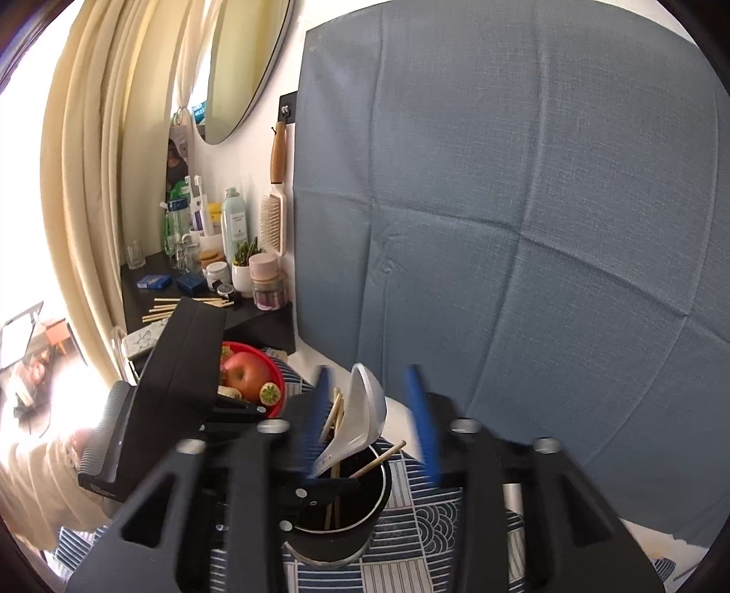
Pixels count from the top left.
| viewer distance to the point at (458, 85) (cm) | 22 |
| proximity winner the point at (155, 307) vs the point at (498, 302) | point at (498, 302) |
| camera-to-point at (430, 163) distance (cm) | 28 |
